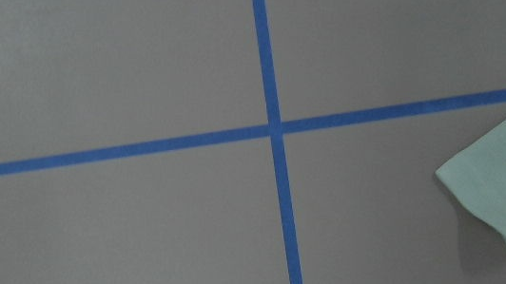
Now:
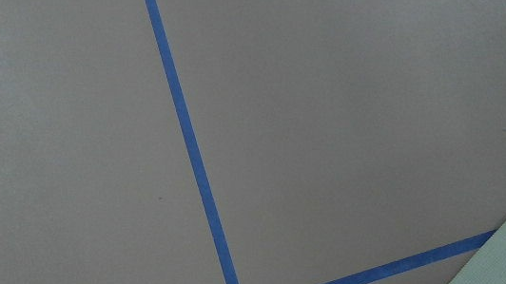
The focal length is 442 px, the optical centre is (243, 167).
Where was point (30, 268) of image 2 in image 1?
[66, 51]
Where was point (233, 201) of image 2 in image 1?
[285, 11]
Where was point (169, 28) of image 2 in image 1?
out of view
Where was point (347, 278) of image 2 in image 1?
[390, 108]
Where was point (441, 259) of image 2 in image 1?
[492, 103]
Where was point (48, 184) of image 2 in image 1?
out of view
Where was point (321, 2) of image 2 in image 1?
out of view
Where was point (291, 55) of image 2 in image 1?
out of view
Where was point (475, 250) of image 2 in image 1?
out of view
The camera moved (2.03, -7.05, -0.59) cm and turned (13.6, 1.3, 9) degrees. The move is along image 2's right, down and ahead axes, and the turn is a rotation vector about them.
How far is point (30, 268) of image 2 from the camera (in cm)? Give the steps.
Same point in image 1: (66, 51)
Lens distortion: small
Without the rotation = (66, 51) rotated by (-13.6, -1.3, -9) degrees = (51, 187)
Shift in y = 187 - 268 = -81 px
Pixels from centre = 187 - 167 = 20 px
Depth = (focal length * move down - pixels from centre * move ahead) / shift = (442 * (-7.05) - 20 * (-0.59)) / (-81) = (-3116.1 - (-11.8)) / (-81) = -3104.3 / (-81) = 38.3 cm
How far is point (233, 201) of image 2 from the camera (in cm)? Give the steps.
Same point in image 1: (285, 11)
Lens distortion: small
Without the rotation = (285, 11) rotated by (-13.6, -1.3, -9) degrees = (257, 118)
Shift in y = 118 - 201 = -83 px
Pixels from centre = 118 - 167 = -49 px
Depth = (focal length * move down - pixels from centre * move ahead) / shift = (442 * (-7.05) - (-49) * (-0.59)) / (-83) = (-3116.1 - 28.91) / (-83) = -3145.01 / (-83) = 37.9 cm
